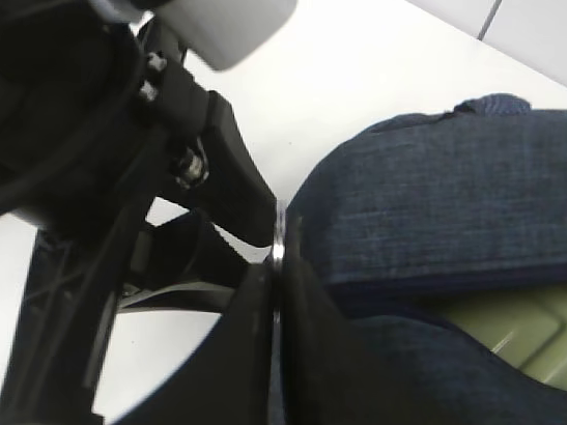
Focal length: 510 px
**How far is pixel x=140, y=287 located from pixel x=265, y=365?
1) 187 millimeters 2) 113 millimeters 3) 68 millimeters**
2)

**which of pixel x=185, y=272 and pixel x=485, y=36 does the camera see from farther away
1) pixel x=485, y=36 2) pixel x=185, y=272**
1)

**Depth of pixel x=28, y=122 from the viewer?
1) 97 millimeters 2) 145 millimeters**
2)

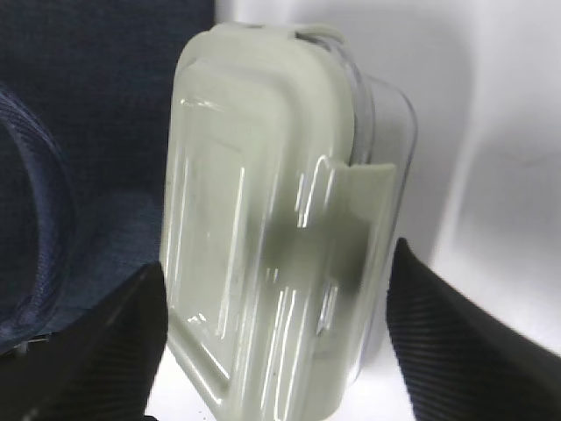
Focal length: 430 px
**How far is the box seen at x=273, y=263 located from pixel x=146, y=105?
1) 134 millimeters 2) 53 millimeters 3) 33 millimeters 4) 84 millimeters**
1)

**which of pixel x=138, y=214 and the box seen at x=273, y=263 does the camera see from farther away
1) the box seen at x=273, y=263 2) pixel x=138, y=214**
2)

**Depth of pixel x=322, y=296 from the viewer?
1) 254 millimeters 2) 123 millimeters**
2)

